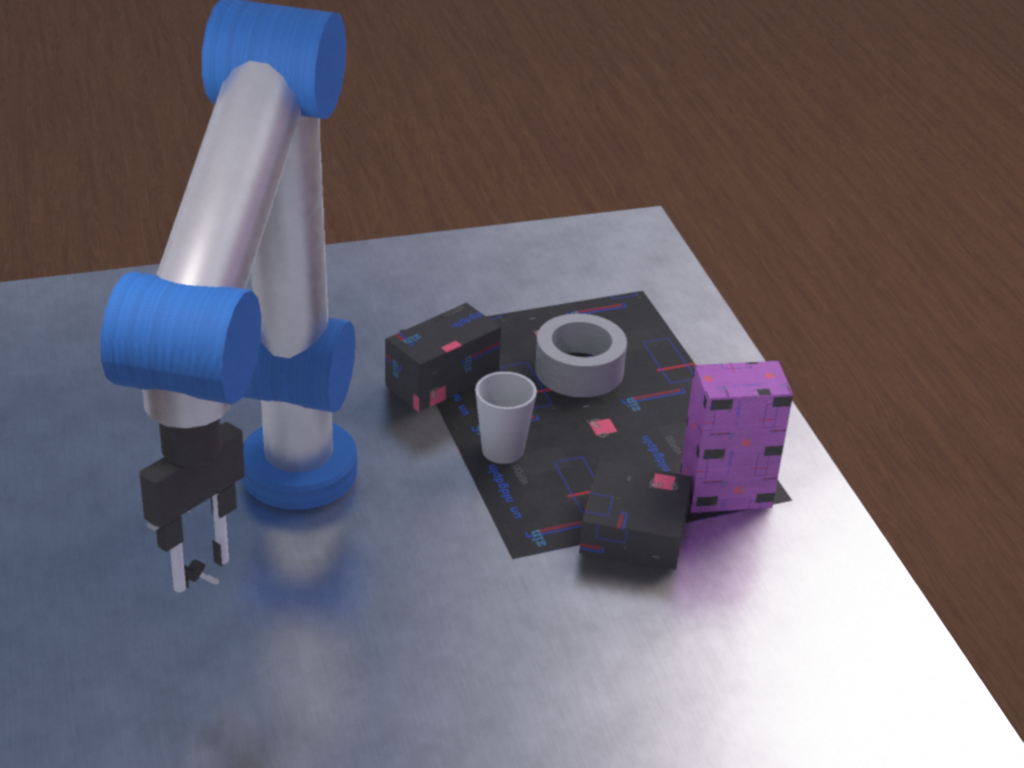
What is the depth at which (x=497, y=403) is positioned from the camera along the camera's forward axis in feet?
6.35

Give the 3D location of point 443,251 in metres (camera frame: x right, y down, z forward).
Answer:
(-0.095, -0.184, 2.284)

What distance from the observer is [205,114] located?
4.04 meters

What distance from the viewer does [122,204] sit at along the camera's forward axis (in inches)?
145.15

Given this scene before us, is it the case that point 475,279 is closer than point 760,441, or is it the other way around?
point 760,441

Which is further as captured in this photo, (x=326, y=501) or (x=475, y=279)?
(x=475, y=279)

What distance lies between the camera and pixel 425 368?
1961 mm

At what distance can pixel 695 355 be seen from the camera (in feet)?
6.93

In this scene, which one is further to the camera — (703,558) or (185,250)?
(703,558)

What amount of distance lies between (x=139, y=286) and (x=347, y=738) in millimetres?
488

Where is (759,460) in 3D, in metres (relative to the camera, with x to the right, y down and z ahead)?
(0.276, 0.085, 1.834)

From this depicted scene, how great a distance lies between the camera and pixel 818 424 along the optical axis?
3156 millimetres

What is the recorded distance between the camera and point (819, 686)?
1.67m

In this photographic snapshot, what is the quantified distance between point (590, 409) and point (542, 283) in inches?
11.03

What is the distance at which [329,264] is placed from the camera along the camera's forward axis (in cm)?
224.6

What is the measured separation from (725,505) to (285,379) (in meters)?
0.52

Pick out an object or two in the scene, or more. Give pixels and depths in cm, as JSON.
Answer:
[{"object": "key", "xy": [197, 572], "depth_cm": 159.0}, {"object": "box", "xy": [735, 435], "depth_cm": 180.6}]

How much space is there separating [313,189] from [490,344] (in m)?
0.45
